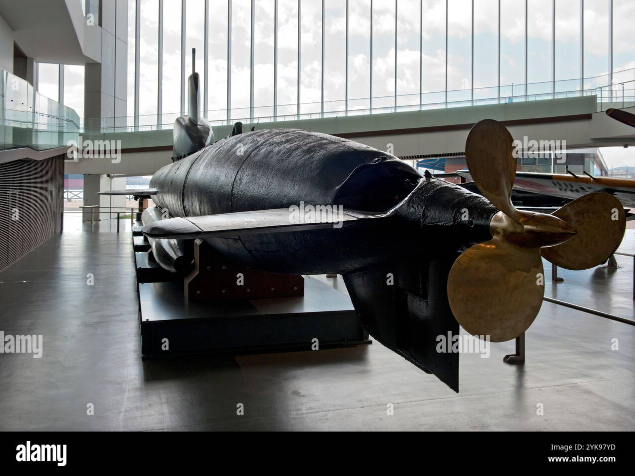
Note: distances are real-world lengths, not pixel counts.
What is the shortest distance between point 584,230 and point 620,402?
2.63 metres

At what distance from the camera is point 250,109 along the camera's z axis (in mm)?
26113

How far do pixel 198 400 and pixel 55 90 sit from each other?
26106 millimetres

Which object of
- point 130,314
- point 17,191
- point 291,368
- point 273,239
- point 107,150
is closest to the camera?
point 273,239

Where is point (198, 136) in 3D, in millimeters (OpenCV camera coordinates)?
(-1988, -1704, 8564)

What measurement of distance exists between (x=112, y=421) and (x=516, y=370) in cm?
385

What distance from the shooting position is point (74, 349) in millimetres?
5784

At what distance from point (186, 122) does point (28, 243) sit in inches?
287

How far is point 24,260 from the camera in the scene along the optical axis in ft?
39.5

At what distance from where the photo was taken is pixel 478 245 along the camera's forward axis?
2532 millimetres

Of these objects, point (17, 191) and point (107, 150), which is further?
point (107, 150)

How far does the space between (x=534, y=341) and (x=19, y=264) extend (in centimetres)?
1075

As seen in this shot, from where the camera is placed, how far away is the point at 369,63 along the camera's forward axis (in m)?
26.6

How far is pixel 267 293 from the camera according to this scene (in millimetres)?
5975

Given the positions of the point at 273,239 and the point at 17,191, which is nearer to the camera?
the point at 273,239

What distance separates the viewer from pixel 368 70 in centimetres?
2629

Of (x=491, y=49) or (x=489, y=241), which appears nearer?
(x=489, y=241)

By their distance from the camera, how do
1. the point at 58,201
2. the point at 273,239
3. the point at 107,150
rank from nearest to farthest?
the point at 273,239 → the point at 58,201 → the point at 107,150

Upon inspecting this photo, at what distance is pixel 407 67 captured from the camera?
26.1m

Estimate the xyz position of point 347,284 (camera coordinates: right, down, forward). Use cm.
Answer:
(24, 36, 397)

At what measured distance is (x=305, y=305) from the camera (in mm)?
5750

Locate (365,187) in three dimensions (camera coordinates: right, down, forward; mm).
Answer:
(337, -350, 3560)
